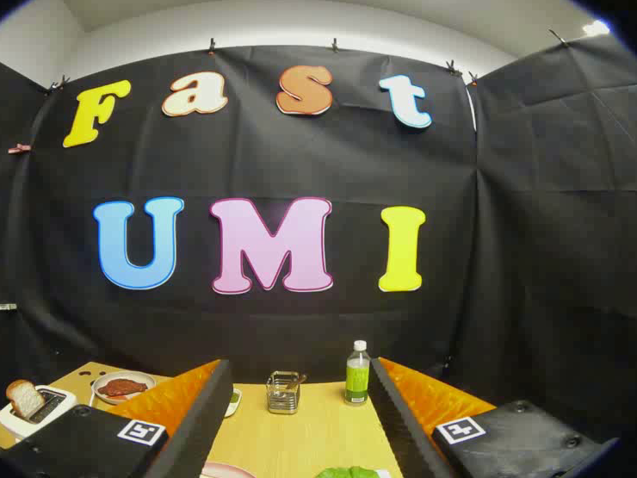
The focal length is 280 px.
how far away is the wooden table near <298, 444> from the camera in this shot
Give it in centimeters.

44.2 cm

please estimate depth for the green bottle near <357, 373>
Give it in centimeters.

60.4 cm

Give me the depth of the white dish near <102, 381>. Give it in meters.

0.546 m

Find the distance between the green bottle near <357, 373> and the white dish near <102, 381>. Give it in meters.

0.751 m

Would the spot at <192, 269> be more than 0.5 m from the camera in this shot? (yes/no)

yes

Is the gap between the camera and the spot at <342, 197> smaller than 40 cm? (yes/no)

no

